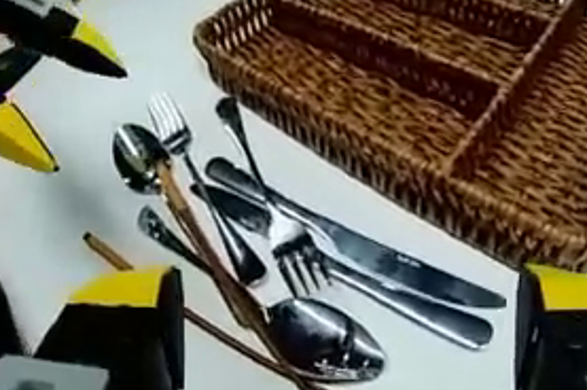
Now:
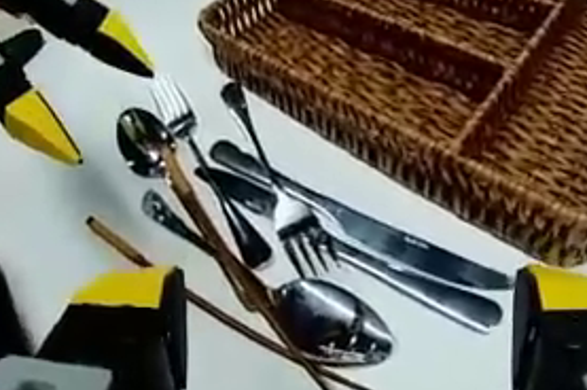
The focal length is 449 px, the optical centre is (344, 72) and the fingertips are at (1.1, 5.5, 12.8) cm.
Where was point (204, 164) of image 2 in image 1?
[200, 181]
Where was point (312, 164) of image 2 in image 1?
[306, 181]
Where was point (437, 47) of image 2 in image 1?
[431, 64]
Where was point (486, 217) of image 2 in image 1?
[478, 235]
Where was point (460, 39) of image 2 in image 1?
[456, 54]
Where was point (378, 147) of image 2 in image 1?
[370, 165]
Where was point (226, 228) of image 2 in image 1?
[221, 245]
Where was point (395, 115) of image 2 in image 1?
[388, 133]
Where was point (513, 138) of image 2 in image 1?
[507, 156]
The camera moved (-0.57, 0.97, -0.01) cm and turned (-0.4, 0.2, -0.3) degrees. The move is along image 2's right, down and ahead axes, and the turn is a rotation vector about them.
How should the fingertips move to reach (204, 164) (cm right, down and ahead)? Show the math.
In image 1: (200, 181)
Lens distortion: too large to triangulate
Depth by eye ≈ 31.5 cm
Right of the camera ≈ -10.3 cm
Down from the camera ≈ 6.8 cm
Offset = (right, down, depth) - fingertips = (-10.3, 6.8, 31.5) - (1.1, 5.5, 12.8) = (-11.4, 1.3, 18.7) cm
Is that point where the fingertips would close? no
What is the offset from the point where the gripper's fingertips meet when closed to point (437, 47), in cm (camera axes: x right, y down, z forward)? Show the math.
In image 1: (431, 64)
Lens distortion: small
With the camera's turn undone = (431, 64) rotated by (0.4, -0.2, 0.3) degrees = (429, 61)
Parallax in y = 61 - 47 = 14 px
Pixels from centre = 61 - 72 = -11 px
Depth = (focal length * move down - pixels from centre * move ahead) / parallax = (449 * 0.97 - (-11) * (-0.01)) / 14 = (435.53 - 0.11) / 14 = 435.42 / 14 = 31.1 cm
Right of the camera = (x - centre x) * depth / focal length = (437 - 344) * 31.1 / 449 = 6.4 cm
Down from the camera = (y - centre y) * depth / focal length = (47 - 72) * 31.1 / 449 = -1.7 cm
Offset = (right, down, depth) - fingertips = (6.4, -1.7, 31.1) - (1.1, 5.5, 12.8) = (5.3, -7.2, 18.3) cm
Is that point where the fingertips would close? no
